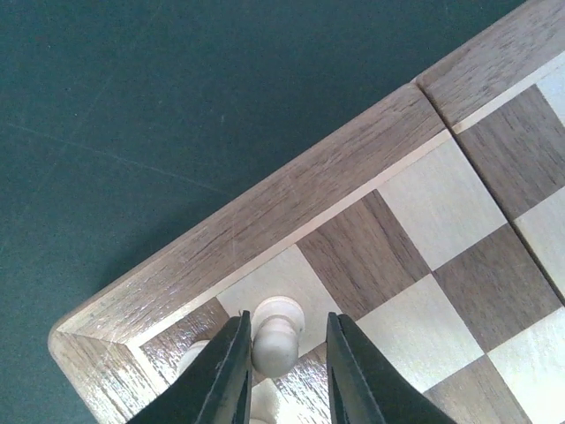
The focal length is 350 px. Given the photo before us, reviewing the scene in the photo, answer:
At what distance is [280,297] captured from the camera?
104 millimetres

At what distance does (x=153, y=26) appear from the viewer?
126mm

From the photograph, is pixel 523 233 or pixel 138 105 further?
pixel 138 105

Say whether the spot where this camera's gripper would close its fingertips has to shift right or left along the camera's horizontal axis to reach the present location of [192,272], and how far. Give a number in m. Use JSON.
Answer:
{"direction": "left", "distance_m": 0.029}

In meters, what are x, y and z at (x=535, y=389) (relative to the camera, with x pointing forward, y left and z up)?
(0.104, -0.078, -0.053)

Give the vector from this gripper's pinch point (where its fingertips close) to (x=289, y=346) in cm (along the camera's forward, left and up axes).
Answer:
(-0.8, 0.0, -0.1)

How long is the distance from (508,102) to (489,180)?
0.024m

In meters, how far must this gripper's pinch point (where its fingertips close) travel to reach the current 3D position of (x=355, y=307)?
0.022

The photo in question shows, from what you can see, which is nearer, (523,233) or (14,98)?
(523,233)

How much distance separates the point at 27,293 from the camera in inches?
5.20

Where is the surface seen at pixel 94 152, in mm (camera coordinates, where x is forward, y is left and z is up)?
(129, 70, 23)

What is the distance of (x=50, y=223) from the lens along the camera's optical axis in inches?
5.14

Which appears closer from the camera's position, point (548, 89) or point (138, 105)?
point (548, 89)

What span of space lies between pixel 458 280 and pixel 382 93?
0.069m

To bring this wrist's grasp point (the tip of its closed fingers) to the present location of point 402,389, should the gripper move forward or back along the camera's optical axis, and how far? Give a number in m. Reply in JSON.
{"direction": "back", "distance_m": 0.039}

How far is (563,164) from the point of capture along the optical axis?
101 millimetres

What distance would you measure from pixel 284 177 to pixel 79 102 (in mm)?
87

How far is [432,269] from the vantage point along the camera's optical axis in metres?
0.103

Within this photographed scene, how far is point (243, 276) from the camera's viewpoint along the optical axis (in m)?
0.104

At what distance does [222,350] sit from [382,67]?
0.358 ft

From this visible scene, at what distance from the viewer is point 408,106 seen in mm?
101

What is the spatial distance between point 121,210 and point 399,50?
11.8 cm

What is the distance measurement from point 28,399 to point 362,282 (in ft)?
0.449

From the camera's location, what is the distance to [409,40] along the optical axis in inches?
4.88

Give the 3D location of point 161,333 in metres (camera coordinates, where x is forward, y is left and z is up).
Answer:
(0.106, 0.036, -0.037)
